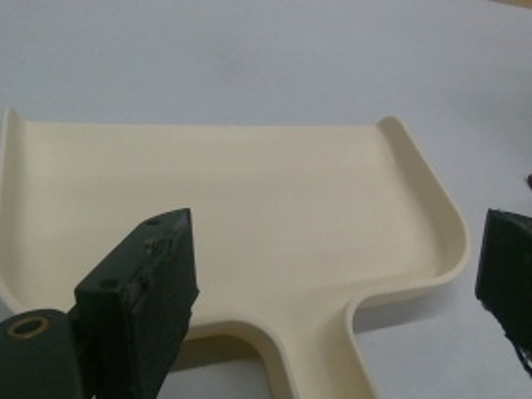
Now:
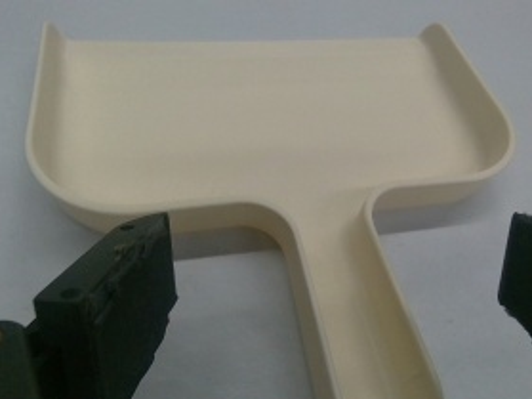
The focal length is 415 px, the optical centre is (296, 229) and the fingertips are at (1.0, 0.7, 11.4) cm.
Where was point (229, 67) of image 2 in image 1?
[198, 154]
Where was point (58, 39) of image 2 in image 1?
[18, 119]
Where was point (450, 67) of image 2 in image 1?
[408, 161]
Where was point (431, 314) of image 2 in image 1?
out of view
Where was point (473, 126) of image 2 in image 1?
[431, 222]
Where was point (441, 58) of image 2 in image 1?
[398, 150]
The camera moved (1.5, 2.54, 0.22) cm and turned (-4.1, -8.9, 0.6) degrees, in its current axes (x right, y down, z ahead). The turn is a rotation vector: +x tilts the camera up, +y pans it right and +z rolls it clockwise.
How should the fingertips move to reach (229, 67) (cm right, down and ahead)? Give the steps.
Match in image 1: (198, 154)
Lens distortion: small
Without the rotation = (198, 154) rotated by (4.1, 8.9, -0.6) degrees = (262, 126)
Disparity in y = 126 - 67 = 59 px
Pixels from centre = 126 - 229 = -103 px
Depth = (focal length × move down - pixels from centre × move ahead) / disparity = (415 × 2.54 - (-103) × 0.22) / 59 = (1054.1 - (-22.66)) / 59 = 1076.76 / 59 = 18.3 cm
Right of the camera = (x - centre x) × depth / focal length = (229 - 296) × 18.3 / 415 = -3.0 cm
Down from the camera = (y - centre y) × depth / focal length = (67 - 229) × 18.3 / 415 = -7.1 cm
From the fingertips = (right, down, depth) - fingertips = (-3.0, -7.1, 18.3) - (1.0, 0.7, 11.4) = (-4.0, -7.8, 6.9) cm
Between the fingers? no
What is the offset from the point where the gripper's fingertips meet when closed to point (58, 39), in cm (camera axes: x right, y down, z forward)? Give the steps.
Match in image 1: (18, 119)
Lens distortion: small
Without the rotation = (18, 119) rotated by (4.1, 8.9, -0.6) degrees = (98, 100)
Disparity in y = 100 - 39 = 61 px
Pixels from centre = 100 - 229 = -129 px
Depth = (focal length × move down - pixels from centre × move ahead) / disparity = (415 × 2.54 - (-129) × 0.22) / 61 = (1054.1 - (-28.38)) / 61 = 1082.48 / 61 = 17.7 cm
Right of the camera ≈ -10.3 cm
Down from the camera ≈ -8.2 cm
From the fingertips = (right, down, depth) - fingertips = (-10.3, -8.2, 17.7) - (1.0, 0.7, 11.4) = (-11.3, -8.9, 6.3) cm
Between the fingers? no
